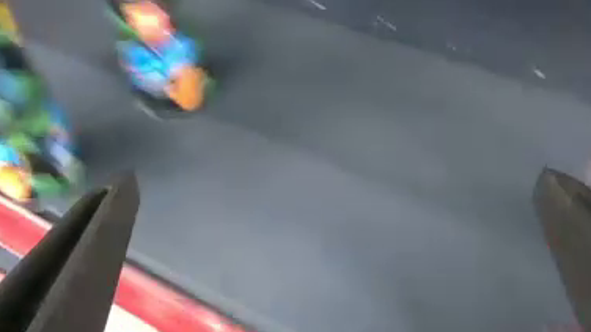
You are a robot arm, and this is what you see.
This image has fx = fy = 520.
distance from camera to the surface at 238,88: 43.4 cm
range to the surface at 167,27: 35.2 cm
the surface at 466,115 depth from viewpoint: 40.8 cm
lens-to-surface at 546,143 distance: 38.7 cm
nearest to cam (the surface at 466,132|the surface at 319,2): the surface at 466,132
